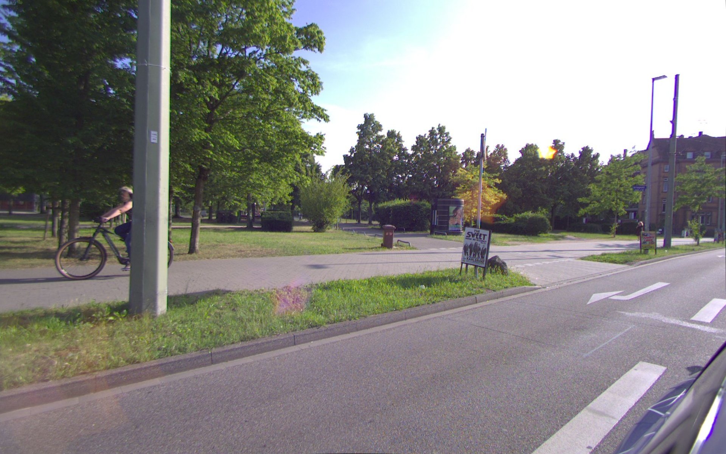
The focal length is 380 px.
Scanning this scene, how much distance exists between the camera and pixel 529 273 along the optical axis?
34.4ft

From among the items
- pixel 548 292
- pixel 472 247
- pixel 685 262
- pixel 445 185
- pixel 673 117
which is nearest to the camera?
pixel 548 292

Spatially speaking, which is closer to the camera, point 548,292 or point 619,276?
point 548,292

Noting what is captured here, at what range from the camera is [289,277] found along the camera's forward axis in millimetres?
7857

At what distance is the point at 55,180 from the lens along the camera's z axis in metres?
9.00

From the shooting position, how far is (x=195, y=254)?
35.1 feet

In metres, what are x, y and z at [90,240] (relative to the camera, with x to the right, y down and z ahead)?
(-4.85, 0.31, 6.79)

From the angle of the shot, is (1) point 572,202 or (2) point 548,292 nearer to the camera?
(2) point 548,292

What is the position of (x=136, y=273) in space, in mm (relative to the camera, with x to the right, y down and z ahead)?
(-2858, 626, 4836)

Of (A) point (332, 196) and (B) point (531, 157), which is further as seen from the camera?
(B) point (531, 157)

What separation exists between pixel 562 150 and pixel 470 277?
180ft

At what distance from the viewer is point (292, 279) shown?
768 cm

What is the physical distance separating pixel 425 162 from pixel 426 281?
145ft

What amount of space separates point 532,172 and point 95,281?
54.1 meters

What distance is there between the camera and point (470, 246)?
9119 millimetres

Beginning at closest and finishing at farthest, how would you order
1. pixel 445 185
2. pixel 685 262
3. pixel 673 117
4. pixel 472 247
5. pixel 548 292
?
pixel 548 292 → pixel 472 247 → pixel 685 262 → pixel 673 117 → pixel 445 185

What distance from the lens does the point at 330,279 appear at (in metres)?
7.42

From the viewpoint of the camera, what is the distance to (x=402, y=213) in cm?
3191

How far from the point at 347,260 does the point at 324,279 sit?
301 centimetres

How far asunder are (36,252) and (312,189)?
18.9 metres

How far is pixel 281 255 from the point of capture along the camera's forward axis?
1133 centimetres

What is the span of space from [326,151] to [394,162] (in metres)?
36.3

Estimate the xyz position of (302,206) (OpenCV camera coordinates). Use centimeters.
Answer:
(-421, -120, 2832)
